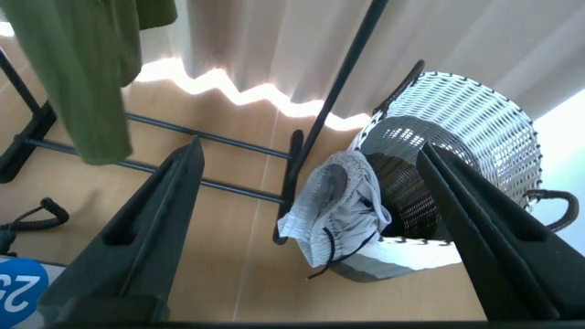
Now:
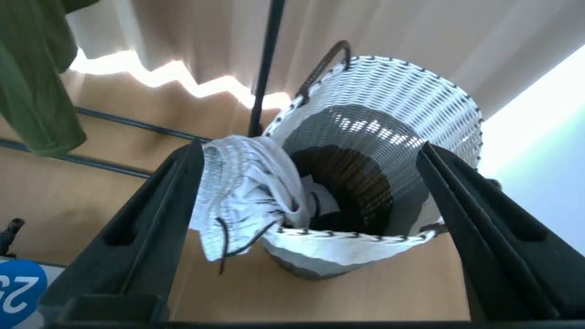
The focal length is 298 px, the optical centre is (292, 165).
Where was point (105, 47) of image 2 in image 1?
[152, 55]
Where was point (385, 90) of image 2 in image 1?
[439, 102]
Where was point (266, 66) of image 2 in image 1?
[339, 80]
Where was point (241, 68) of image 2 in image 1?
[282, 77]
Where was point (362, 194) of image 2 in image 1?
[402, 199]
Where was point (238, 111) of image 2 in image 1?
[277, 119]
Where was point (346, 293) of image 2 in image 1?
[390, 295]
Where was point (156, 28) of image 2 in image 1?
[202, 38]
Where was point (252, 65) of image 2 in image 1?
[294, 74]
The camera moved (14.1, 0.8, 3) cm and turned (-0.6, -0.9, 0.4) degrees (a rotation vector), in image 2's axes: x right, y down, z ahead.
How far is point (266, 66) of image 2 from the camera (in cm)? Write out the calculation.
Same point in image 1: (339, 80)
Lens distortion: small
Without the rotation = (339, 80) rotated by (0.6, 0.9, -0.4) degrees = (343, 76)
Disparity in x = 343 - 266 = 77 px
Pixels from centre = 343 - 292 = 51 px
Depth = (focal length × move right - pixels from centre × move ahead) / disparity = (298 × 14.1 - 51 × 3) / 77 = (4201.8 - 153) / 77 = 4048.8 / 77 = 52.6 cm
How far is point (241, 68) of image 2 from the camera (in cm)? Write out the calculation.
Same point in image 1: (282, 77)
Lens distortion: small
Without the rotation = (282, 77) rotated by (0.6, 0.9, -0.4) degrees = (286, 74)
Disparity in x = 286 - 241 = 45 px
Pixels from centre = 286 - 292 = -6 px
Depth = (focal length × move right - pixels from centre × move ahead) / disparity = (298 × 14.1 - (-6) × 3) / 45 = (4201.8 - (-18)) / 45 = 4219.8 / 45 = 93.8 cm
